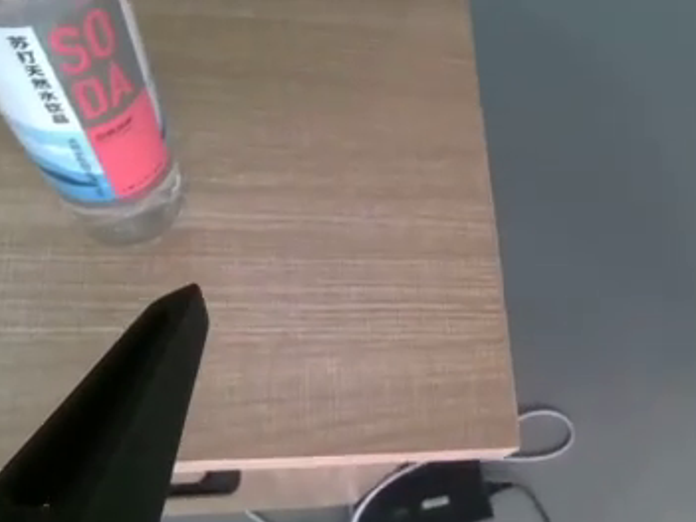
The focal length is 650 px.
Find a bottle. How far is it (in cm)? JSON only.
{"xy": [44, 36], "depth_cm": 19.3}
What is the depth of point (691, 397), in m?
1.20
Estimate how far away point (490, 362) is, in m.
0.34
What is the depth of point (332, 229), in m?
0.35
